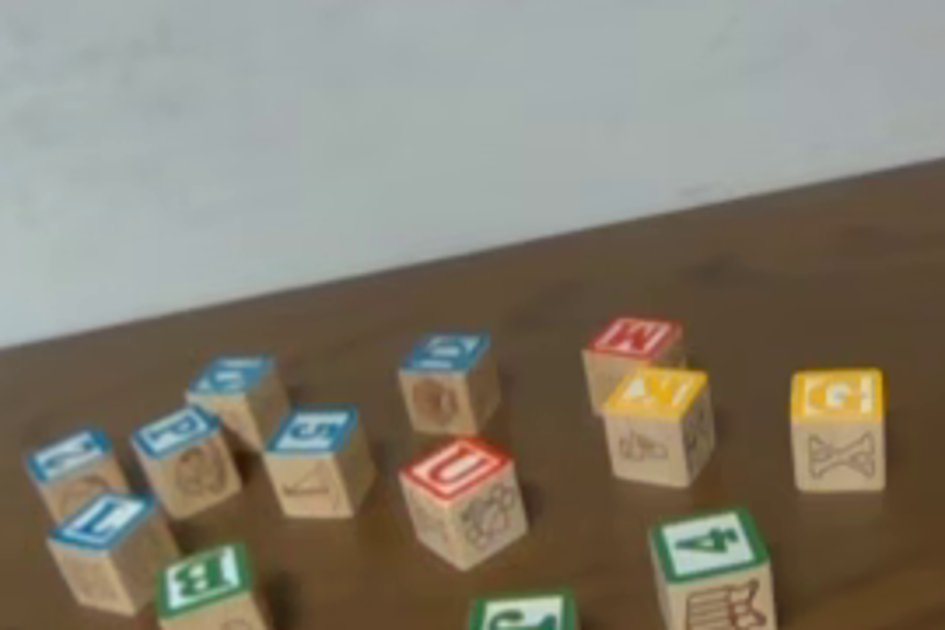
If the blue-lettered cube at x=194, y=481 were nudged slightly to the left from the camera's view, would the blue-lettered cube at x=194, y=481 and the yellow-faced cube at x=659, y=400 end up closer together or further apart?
Further apart
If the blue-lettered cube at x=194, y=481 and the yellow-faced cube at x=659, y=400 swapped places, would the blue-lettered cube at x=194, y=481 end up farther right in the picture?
Yes
